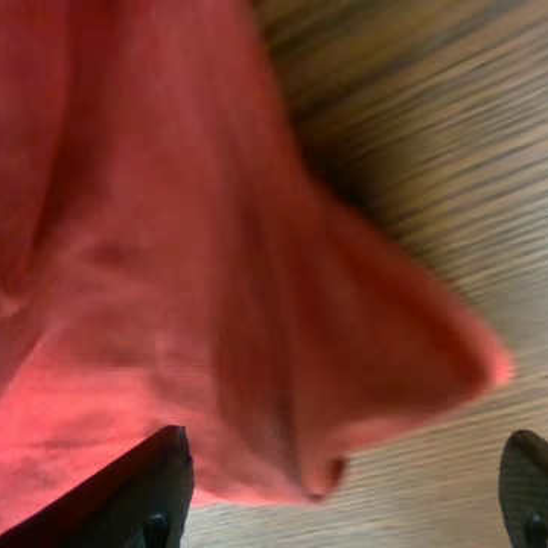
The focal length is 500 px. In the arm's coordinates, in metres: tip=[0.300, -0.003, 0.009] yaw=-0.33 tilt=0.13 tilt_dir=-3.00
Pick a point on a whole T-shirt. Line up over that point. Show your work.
Whole T-shirt: at (128, 283)
Spot straight below the gripper: (352, 402)
Error right in the image ≈ -0.047 m
Error up in the image ≈ 0.025 m
Image right, in the arm's axes = (cos(yaw), sin(yaw)) = (cos(-0.33), sin(-0.33)) = (0.946, -0.324)
Image up, in the arm's axes = (-sin(yaw), cos(yaw)) = (0.324, 0.946)
Move = error right * image right + error up * image up = -0.047 * (0.946, -0.324) + 0.025 * (0.324, 0.946) = (-0.036, 0.039) m
New position = tip + move = (0.300, -0.003) + (-0.036, 0.039) = (0.264, 0.036) m
Distance to move = sqrt((-0.036)^2 + 0.039^2) = 0.053 m
Lined up before moving (within 0.02 m)? 0.053 >= 0.02, so no
